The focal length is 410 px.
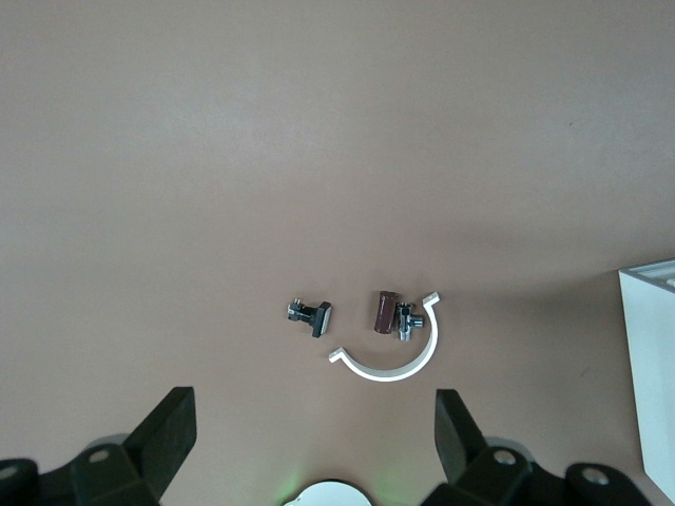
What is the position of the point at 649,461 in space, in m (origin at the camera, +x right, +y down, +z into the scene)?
(0.484, 0.320, 0.638)

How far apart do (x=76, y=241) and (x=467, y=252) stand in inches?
24.55

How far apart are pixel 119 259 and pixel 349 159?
0.404m

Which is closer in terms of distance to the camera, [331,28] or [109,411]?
[331,28]

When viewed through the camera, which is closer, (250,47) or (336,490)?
(250,47)

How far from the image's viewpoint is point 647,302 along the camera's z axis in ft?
1.784

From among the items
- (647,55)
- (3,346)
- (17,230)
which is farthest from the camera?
(3,346)

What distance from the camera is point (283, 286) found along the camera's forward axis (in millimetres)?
650

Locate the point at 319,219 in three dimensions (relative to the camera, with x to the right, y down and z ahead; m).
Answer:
(-0.033, -0.058, 0.625)

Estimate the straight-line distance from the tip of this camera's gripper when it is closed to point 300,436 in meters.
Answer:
0.594

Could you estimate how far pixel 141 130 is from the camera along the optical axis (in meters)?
0.615

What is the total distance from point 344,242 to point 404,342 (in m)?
0.186

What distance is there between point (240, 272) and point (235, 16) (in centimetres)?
37.4

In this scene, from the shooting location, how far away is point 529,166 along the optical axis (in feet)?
1.929

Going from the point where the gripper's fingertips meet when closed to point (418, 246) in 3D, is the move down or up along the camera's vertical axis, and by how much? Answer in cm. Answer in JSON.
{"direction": "up", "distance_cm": 8.0}

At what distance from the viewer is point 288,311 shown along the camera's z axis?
0.643 meters

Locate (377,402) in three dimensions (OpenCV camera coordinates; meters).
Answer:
(0.060, 0.240, 0.678)

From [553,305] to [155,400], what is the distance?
678mm

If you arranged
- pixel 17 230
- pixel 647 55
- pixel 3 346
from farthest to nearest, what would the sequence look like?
pixel 3 346 > pixel 17 230 > pixel 647 55

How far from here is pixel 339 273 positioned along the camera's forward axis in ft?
2.097

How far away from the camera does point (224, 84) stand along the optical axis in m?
0.594

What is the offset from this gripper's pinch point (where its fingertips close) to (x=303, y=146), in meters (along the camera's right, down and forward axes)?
(-0.045, -0.227, 0.440)

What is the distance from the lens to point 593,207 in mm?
593

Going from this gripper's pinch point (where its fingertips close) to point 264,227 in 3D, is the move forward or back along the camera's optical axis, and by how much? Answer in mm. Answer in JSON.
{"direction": "forward", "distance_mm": 469}

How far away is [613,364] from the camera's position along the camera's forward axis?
636 millimetres

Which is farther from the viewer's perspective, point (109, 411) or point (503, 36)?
point (109, 411)

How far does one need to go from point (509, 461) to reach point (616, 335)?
0.655m
